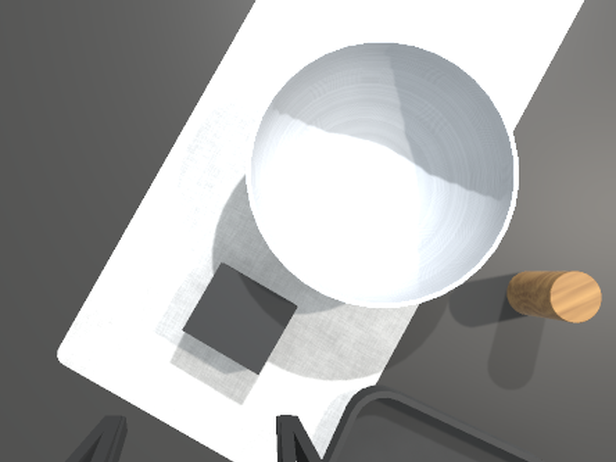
1. What's the camera depth reading for the block at pixel [240, 318], in centimeters?
42.2 centimetres
2. Work out how far the cylinder at pixel [555, 296] is from the camera's viewpoint. Report lengths in centimeters.
40.7 centimetres
3. Looking at this photo, what's the depth of the bowl at pixel [382, 172], in centimeters?
46.9 centimetres
4. Guess how far the point at [64, 385] is from the lens. Report lengths in centimeters.
44.2 centimetres
5. How far does the cylinder at pixel [555, 296] sit from the block at pixel [240, 318], in centimeters?
21.4 centimetres
6. Is the point at [150, 429] in excess of 30 centimetres from the lens?
yes
